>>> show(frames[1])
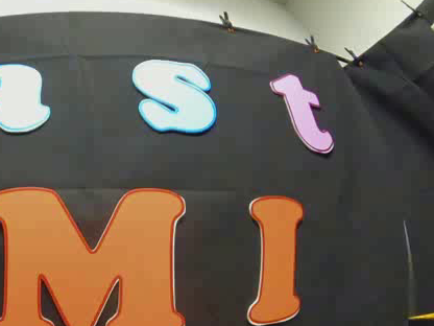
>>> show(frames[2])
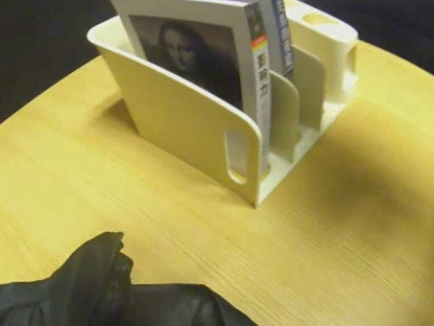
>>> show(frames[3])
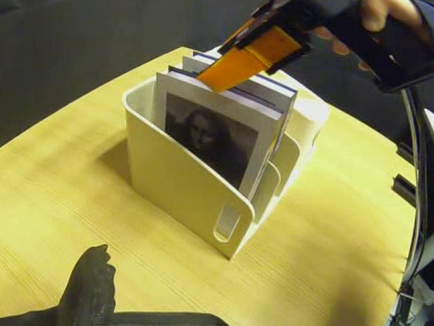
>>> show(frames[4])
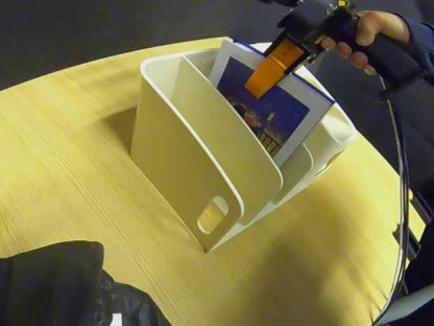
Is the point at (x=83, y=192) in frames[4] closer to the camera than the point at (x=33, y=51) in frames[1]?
yes
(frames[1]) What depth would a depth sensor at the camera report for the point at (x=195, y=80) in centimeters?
82.7
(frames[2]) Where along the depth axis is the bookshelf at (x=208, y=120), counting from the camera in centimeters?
34.7
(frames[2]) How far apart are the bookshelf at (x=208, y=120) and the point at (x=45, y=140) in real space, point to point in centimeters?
30.5
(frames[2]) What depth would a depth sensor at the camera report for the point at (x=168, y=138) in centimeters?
43.8
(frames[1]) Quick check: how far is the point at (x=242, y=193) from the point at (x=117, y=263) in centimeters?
32.9
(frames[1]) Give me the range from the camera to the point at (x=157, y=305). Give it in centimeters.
56.0
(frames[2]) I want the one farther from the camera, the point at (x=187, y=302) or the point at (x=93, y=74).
point at (x=93, y=74)
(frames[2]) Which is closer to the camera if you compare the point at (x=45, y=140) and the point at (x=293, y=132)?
point at (x=293, y=132)
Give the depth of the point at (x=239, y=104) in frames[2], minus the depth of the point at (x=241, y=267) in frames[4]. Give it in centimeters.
-13.4
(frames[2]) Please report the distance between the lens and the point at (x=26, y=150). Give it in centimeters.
48.3
